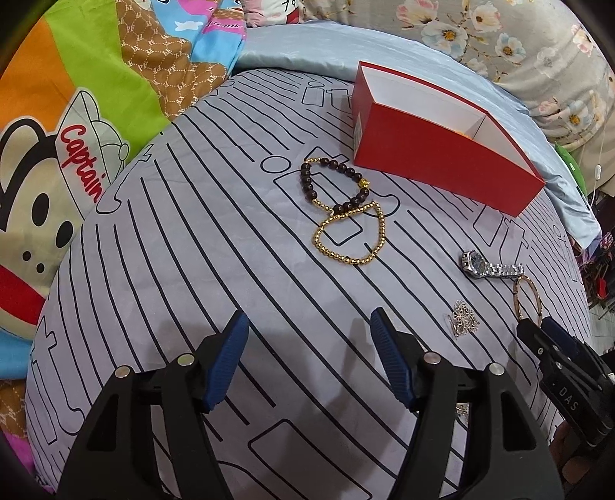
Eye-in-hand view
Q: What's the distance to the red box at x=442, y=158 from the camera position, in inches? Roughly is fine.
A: 7
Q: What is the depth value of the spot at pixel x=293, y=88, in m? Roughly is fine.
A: 0.29
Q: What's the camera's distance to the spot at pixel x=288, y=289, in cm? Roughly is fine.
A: 14
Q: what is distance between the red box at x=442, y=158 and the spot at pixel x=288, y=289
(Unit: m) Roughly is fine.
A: 0.17
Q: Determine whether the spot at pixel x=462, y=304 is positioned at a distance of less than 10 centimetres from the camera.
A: No
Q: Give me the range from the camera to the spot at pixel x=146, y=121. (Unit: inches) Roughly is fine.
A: 8
